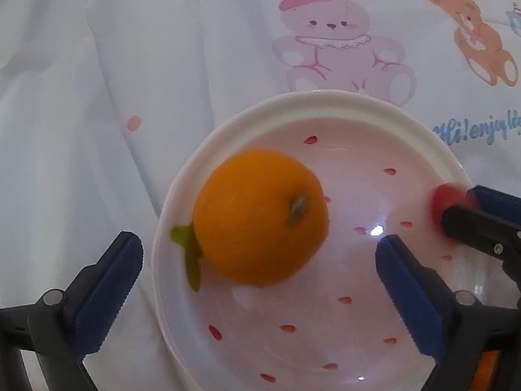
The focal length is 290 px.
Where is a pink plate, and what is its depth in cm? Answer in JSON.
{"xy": [315, 353], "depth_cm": 13.3}
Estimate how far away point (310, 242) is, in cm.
11.8
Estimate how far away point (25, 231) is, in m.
0.13
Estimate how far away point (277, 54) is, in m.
0.20
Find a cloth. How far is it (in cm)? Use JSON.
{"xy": [127, 21], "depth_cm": 19.3}
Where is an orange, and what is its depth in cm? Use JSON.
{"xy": [260, 211], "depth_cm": 11.1}
